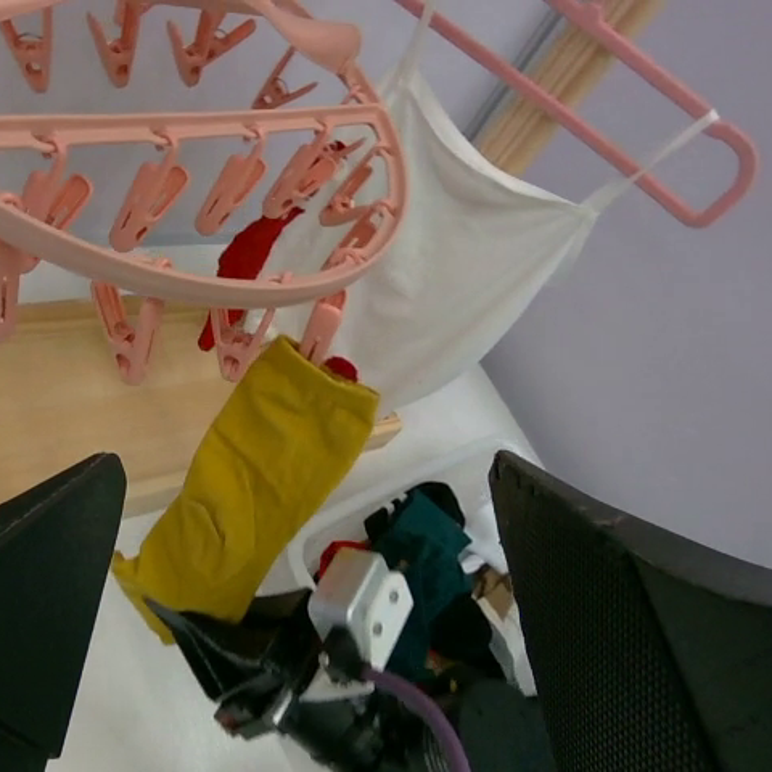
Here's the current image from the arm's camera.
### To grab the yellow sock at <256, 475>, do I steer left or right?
Left.

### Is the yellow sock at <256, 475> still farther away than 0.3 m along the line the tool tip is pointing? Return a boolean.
False

